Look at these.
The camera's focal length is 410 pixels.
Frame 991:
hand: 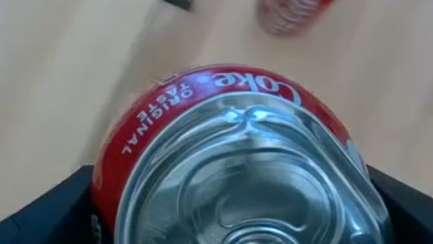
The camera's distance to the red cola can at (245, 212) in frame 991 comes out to 7.5 centimetres.
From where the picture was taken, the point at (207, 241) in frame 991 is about 7.5 centimetres away.
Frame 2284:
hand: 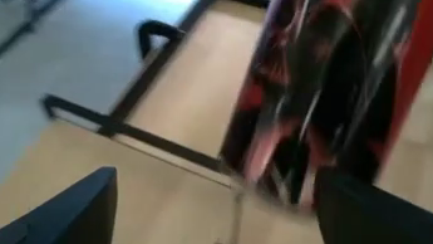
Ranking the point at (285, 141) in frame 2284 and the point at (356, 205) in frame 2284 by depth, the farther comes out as the point at (285, 141) in frame 2284.
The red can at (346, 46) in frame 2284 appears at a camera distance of 11.9 centimetres.
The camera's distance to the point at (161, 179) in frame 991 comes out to 7.4 centimetres.
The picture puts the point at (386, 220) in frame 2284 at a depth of 7.7 centimetres.
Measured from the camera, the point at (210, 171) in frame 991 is 7.4 centimetres away.
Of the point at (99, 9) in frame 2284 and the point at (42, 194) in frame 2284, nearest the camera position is the point at (42, 194) in frame 2284.
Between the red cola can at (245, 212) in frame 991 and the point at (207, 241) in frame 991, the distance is 0.9 centimetres.
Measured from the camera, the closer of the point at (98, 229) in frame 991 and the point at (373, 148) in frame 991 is the point at (98, 229) in frame 991.
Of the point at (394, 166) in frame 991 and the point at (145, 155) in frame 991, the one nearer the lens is the point at (145, 155) in frame 991.
